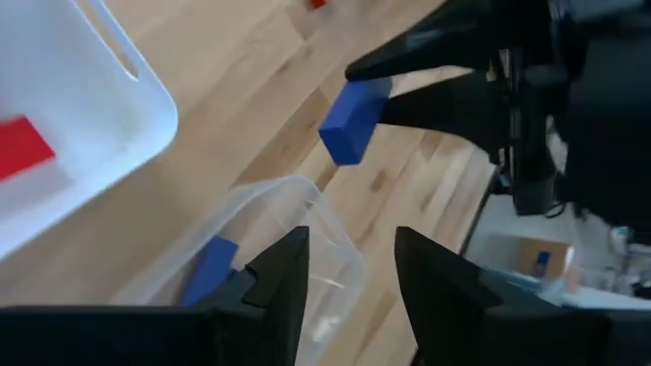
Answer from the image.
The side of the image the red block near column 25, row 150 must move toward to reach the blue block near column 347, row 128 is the right.
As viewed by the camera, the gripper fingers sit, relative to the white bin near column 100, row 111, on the right.
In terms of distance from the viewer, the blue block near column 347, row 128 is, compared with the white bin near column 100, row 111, closer.
